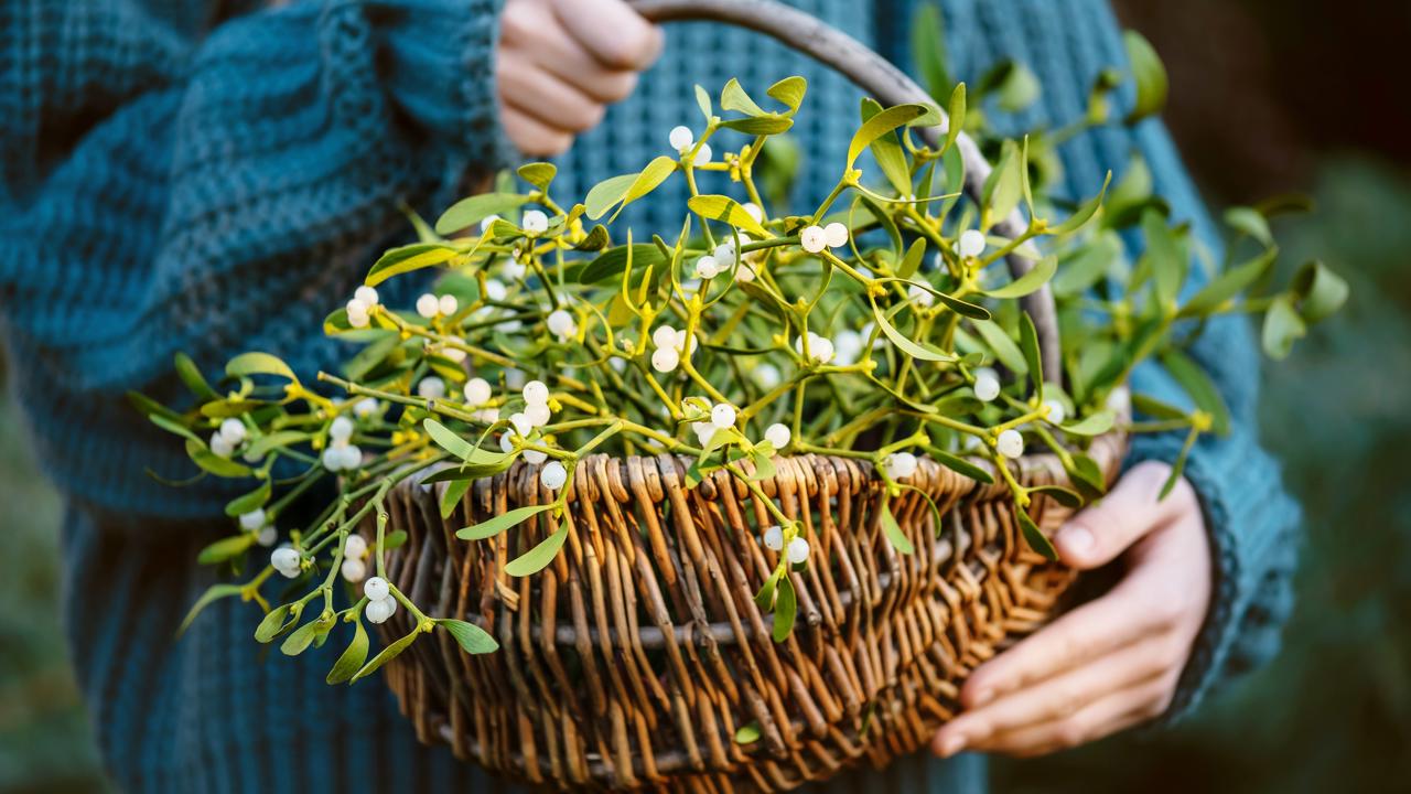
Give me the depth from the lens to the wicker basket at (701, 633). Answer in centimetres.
~73.6 cm
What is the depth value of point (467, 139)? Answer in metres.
~0.900 m
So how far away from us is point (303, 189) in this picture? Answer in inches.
~36.6 in
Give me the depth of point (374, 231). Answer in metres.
~0.950 m
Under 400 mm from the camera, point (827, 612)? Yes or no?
no
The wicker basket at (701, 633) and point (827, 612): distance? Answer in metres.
~0.052 m
